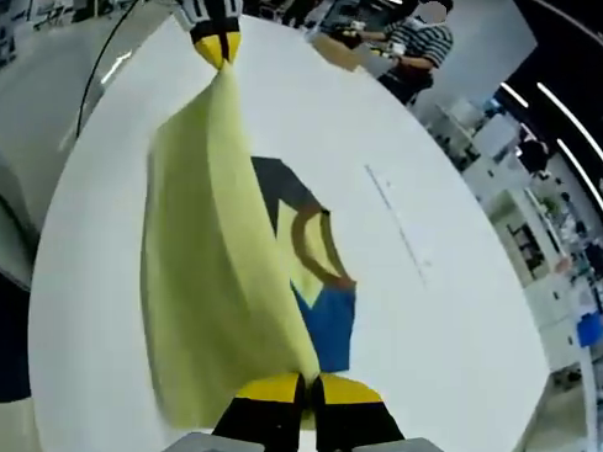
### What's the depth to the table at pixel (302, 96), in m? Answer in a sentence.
Looking through the camera, the table at pixel (302, 96) is about 0.649 m away.

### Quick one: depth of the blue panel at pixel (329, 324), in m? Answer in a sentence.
The distance from the camera to the blue panel at pixel (329, 324) comes out to 0.280 m.

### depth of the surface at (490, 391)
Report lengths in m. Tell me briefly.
The surface at (490, 391) is at a depth of 0.313 m.

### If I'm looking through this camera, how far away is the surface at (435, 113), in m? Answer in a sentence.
The distance from the camera to the surface at (435, 113) comes out to 2.513 m.

